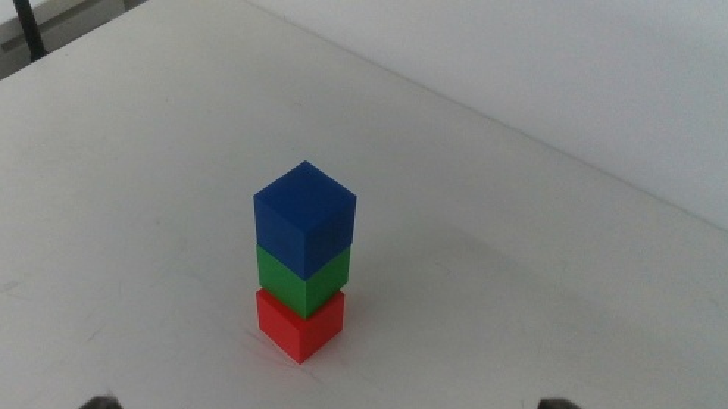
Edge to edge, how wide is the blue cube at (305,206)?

0.07 metres

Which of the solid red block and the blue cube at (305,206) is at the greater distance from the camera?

the solid red block

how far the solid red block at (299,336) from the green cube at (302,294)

0.04 metres

